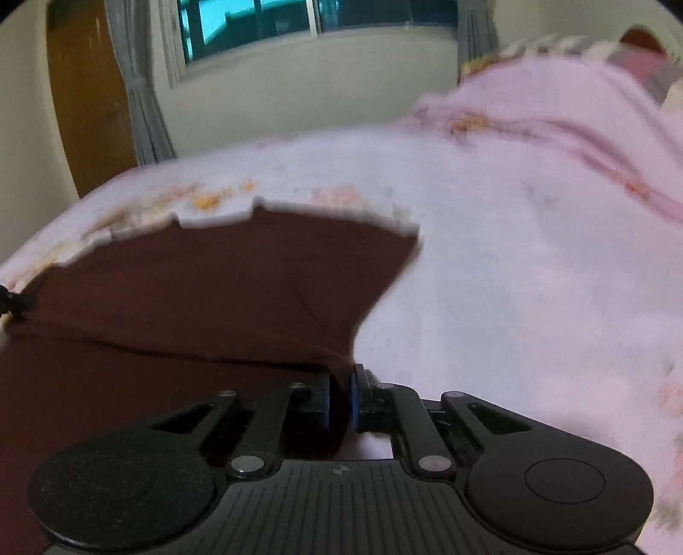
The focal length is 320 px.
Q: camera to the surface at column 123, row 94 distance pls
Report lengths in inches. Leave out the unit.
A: 54.3
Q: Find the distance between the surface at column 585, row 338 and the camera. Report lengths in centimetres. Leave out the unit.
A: 14.2
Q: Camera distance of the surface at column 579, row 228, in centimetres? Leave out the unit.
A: 23.4
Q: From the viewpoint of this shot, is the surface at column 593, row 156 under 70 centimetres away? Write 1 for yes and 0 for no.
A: 1
